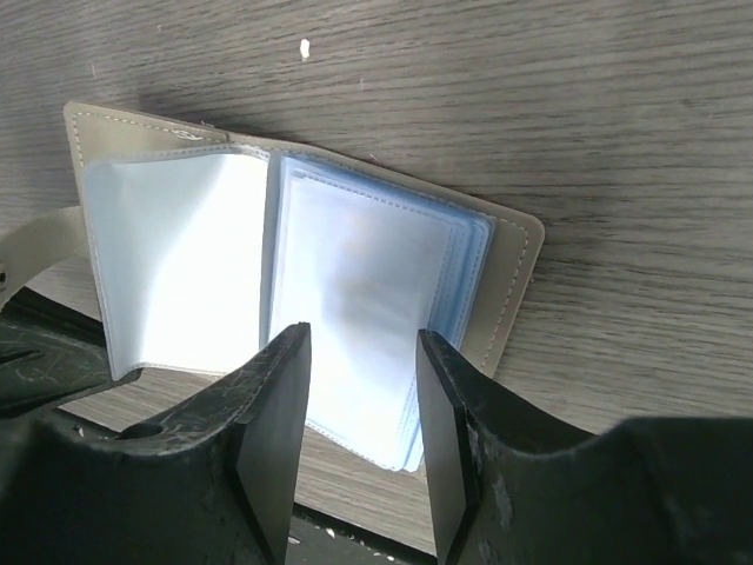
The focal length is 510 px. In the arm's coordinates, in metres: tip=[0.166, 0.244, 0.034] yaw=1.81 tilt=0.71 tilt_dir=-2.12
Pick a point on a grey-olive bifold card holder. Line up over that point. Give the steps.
Grey-olive bifold card holder: at (246, 234)
Spot straight below the gripper: (378, 326)
Gap right in the image ≈ -0.051 m
Gap up in the image ≈ 0.023 m
Image right, in the arm's axes = (cos(yaw), sin(yaw)) = (cos(1.81), sin(1.81)) = (-0.237, 0.972)
Image up, in the arm's axes = (-sin(yaw), cos(yaw)) = (-0.972, -0.237)
Move = gap right · image right + gap up · image up = -0.051 · (-0.237, 0.972) + 0.023 · (-0.972, -0.237) = (-0.010, -0.055) m
Target = tip + move = (0.166, 0.244) + (-0.010, -0.055) = (0.156, 0.189) m
Length of the move = √((-0.010)² + (-0.055)²) = 0.056 m
Lined up to begin with (within 0.02 m)? 0.056 ≥ 0.02, so no
